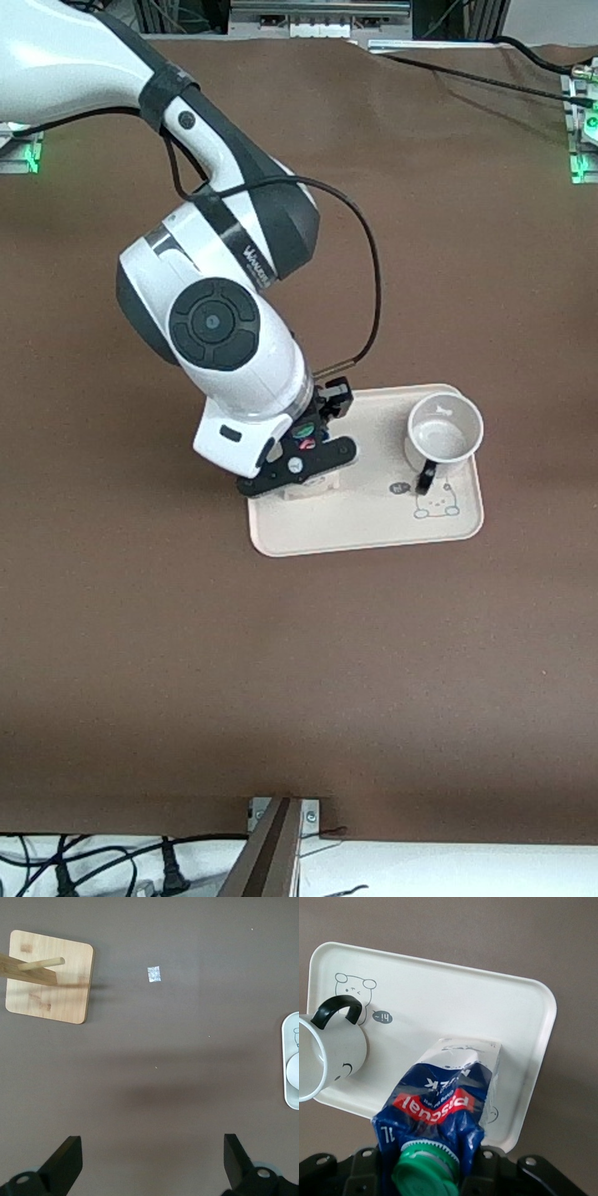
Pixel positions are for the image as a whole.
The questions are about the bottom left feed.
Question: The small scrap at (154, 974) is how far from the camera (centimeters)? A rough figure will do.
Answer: 49cm

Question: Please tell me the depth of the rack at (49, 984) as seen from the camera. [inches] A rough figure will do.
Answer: 19in

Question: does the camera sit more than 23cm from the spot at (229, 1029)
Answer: yes

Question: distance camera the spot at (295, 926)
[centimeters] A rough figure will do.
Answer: 46cm

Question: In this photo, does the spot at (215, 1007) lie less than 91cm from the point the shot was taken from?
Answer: yes

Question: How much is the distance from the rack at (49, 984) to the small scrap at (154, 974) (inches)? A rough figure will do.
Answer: 8in

